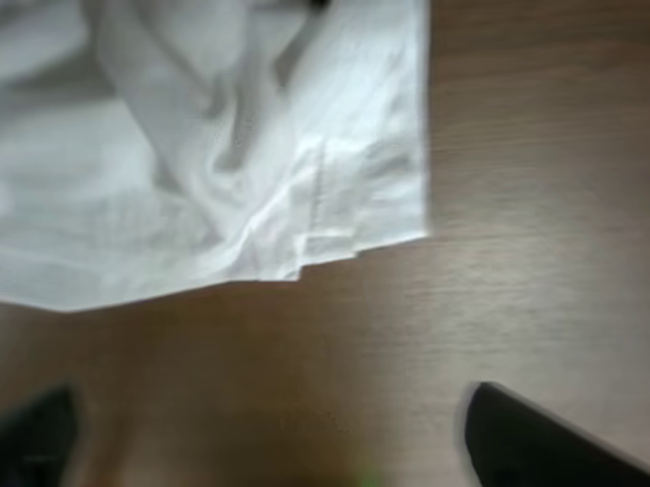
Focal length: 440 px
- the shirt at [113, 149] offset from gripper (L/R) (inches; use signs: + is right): -2.7
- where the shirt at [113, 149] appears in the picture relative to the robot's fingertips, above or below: above
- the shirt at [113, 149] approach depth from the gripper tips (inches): 4.6
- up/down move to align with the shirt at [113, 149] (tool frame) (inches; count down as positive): -1.1
